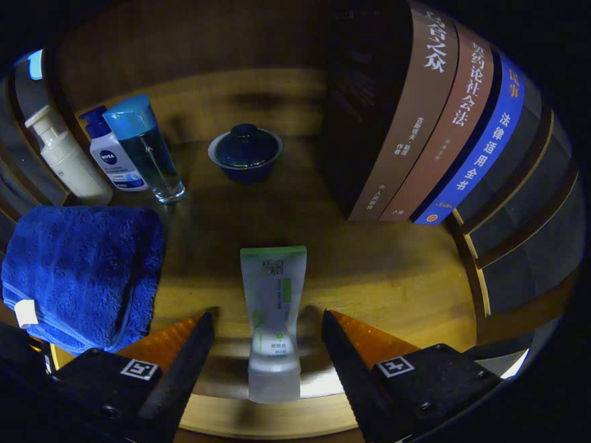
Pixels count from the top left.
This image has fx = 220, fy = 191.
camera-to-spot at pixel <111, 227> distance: 125mm.
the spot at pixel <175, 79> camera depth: 181mm.
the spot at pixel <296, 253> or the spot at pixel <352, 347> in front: The spot at pixel <352, 347>.
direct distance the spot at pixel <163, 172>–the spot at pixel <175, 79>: 145mm.
